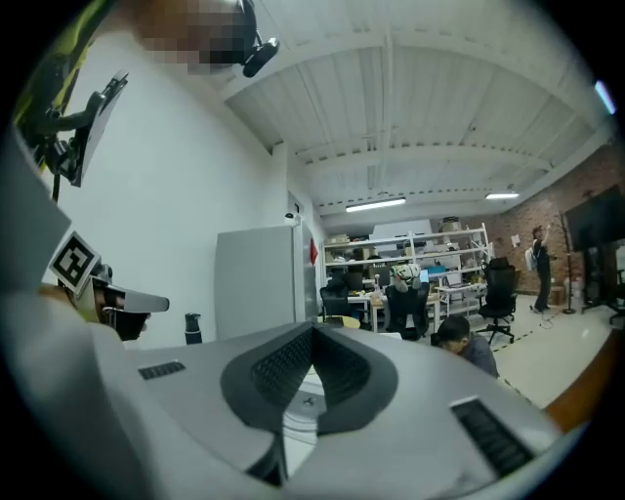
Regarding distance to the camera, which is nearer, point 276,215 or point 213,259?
point 213,259

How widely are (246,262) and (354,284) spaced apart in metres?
2.378

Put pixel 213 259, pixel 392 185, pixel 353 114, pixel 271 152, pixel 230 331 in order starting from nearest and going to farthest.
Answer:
1. pixel 230 331
2. pixel 213 259
3. pixel 353 114
4. pixel 271 152
5. pixel 392 185

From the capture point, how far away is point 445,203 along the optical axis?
289.5 cm

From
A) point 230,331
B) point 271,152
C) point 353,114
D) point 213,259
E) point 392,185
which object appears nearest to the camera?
point 230,331

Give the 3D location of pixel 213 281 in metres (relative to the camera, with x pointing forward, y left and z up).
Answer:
(0.844, 0.654, -0.214)

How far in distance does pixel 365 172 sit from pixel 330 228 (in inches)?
71.00

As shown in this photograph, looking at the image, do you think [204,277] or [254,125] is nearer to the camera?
[204,277]

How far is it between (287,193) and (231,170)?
620mm

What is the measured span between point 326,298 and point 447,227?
2999 millimetres

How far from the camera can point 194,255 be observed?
29.30 inches

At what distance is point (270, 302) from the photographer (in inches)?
27.55

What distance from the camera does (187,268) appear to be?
26.98 inches

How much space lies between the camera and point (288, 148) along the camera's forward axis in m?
1.653

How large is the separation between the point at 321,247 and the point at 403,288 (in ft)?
7.053

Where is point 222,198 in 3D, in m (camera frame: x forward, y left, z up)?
(0.974, 0.687, 0.377)

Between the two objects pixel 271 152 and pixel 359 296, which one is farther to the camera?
pixel 359 296

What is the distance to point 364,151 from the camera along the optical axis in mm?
1859

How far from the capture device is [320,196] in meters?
3.170

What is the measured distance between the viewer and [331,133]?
1.566m

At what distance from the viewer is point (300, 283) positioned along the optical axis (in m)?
0.678

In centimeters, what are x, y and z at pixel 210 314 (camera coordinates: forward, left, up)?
(77.7, 65.4, -41.9)

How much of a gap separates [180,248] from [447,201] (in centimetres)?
478.6
